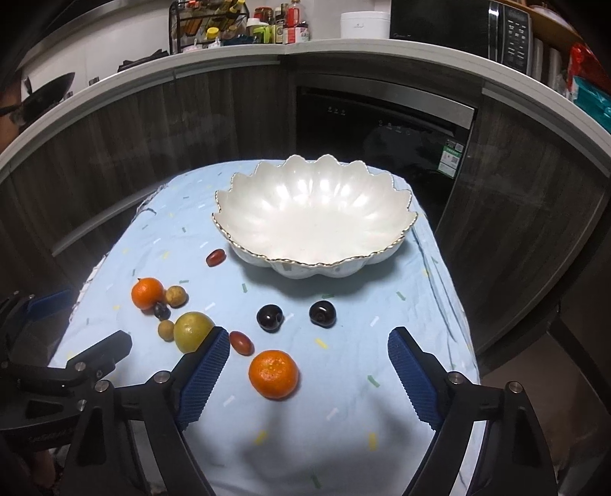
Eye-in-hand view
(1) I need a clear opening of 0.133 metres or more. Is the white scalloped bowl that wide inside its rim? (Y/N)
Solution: Y.
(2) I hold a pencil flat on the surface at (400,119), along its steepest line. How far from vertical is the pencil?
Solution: About 1 degree.
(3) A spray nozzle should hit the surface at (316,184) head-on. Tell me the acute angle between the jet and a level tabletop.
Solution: About 42 degrees.
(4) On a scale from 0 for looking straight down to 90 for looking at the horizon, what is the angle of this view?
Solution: About 49 degrees.
